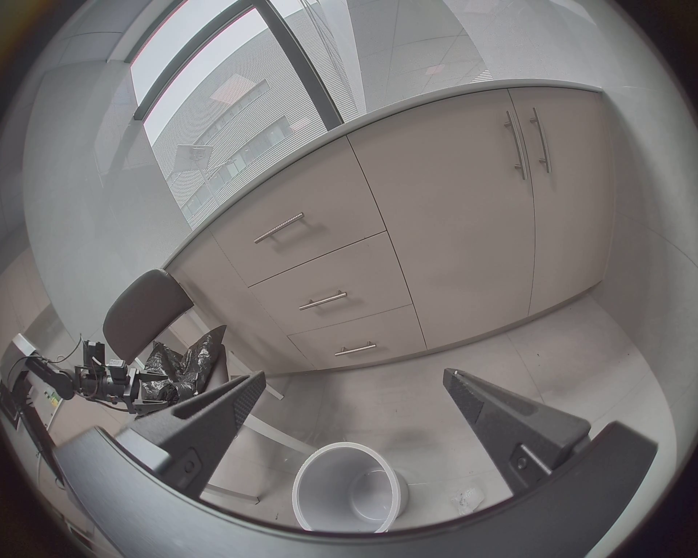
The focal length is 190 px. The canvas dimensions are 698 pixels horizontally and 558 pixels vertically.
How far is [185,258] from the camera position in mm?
525

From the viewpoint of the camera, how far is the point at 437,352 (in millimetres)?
689

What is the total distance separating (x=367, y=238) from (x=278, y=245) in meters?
0.225

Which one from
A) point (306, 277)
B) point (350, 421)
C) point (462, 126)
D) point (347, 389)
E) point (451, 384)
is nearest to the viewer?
point (451, 384)

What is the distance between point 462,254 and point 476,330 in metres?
0.291

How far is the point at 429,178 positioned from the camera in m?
0.339

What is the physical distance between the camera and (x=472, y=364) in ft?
1.873

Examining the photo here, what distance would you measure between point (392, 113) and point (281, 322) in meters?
0.651

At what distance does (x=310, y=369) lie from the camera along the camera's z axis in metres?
0.748

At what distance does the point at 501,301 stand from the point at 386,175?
483mm

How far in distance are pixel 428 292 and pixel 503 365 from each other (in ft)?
1.372

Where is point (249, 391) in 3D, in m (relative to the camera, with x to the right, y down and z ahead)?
(-0.046, 0.053, 0.073)

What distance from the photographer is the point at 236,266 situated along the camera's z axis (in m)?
0.512

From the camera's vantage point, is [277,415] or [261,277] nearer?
[261,277]

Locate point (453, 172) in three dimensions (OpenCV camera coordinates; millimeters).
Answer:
(212, -216, 324)

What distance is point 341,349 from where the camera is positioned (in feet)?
2.119

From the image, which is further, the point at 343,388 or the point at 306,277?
the point at 343,388

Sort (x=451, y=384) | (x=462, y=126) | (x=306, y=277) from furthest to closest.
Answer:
(x=306, y=277) > (x=462, y=126) > (x=451, y=384)

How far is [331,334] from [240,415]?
0.562 meters

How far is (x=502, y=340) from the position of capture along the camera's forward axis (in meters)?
0.574

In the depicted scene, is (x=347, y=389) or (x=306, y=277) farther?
(x=347, y=389)

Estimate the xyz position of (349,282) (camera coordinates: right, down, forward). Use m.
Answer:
(0.000, 0.010, 0.494)

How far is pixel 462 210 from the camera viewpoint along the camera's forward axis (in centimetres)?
36.0
